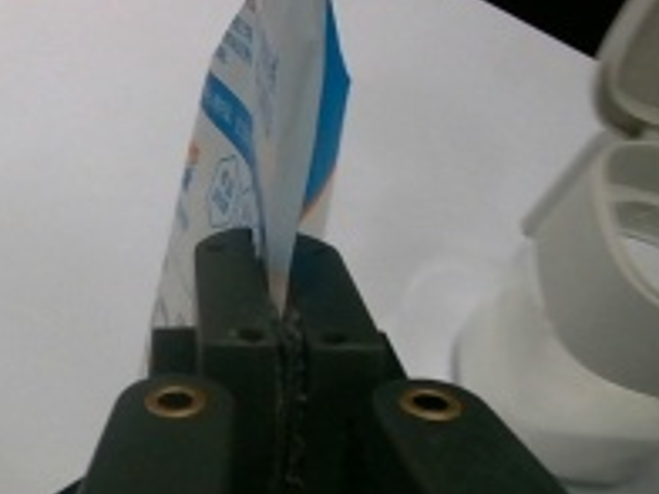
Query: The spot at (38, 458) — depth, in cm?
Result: 22.9 centimetres, roughly.
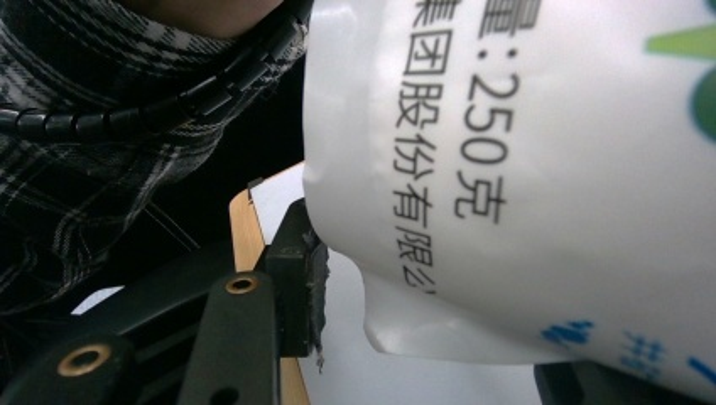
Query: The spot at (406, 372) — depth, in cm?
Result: 18.8 centimetres, roughly.
